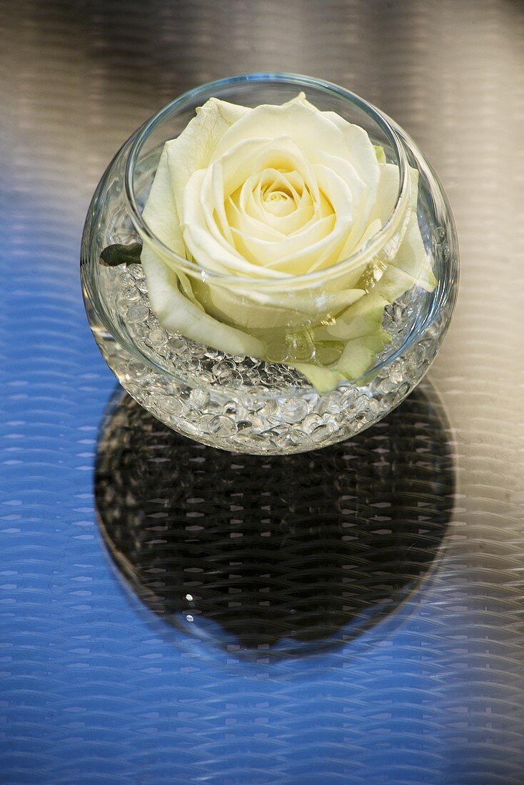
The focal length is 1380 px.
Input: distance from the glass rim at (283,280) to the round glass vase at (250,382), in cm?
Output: ~4.7 centimetres
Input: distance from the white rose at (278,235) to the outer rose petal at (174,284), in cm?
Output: ~3.5 centimetres
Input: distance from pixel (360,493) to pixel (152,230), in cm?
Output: ~12.7 centimetres
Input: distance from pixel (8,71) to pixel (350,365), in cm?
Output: ~24.6 centimetres
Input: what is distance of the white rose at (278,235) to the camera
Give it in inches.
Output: ~16.3 inches
